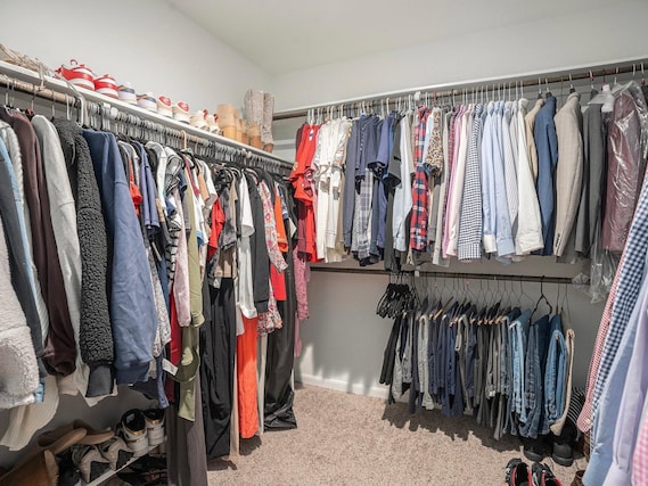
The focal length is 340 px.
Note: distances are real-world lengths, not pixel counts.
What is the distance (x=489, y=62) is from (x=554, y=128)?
31.5 inches

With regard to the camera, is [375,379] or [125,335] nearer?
[125,335]

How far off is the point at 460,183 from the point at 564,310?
1024 millimetres

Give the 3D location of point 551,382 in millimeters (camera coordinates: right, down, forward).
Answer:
(1126, 692, 1657)

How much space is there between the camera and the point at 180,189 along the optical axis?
1.34 metres

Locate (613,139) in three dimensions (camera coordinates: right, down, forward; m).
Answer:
(1.23, -0.44, 1.43)

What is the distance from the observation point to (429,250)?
1.77 m

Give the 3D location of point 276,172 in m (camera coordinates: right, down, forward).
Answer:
(-0.32, -0.48, 2.30)

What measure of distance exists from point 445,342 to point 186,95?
210 cm

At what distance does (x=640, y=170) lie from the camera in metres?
1.36

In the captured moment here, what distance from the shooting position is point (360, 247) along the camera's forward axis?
1.90m

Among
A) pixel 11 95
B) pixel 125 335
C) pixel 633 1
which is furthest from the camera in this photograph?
pixel 633 1

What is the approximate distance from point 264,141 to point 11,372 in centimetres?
180

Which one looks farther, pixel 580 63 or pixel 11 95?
pixel 580 63

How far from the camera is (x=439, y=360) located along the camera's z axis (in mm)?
1888

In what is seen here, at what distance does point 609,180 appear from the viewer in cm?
143

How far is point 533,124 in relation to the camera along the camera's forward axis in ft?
5.24

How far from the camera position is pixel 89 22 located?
1.58 metres

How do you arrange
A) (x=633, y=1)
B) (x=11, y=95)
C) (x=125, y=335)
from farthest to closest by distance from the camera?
1. (x=633, y=1)
2. (x=11, y=95)
3. (x=125, y=335)

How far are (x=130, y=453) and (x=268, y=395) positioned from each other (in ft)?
2.69

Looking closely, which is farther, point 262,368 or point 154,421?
point 262,368

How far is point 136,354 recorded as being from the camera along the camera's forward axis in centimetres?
97

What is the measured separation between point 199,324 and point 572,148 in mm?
1745
